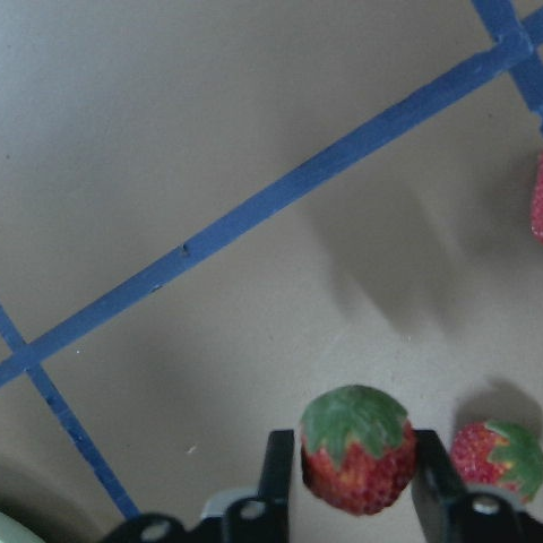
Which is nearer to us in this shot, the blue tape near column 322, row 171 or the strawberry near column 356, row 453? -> the strawberry
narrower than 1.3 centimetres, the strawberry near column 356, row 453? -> no
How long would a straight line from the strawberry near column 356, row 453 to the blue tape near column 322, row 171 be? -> ~9.9 centimetres
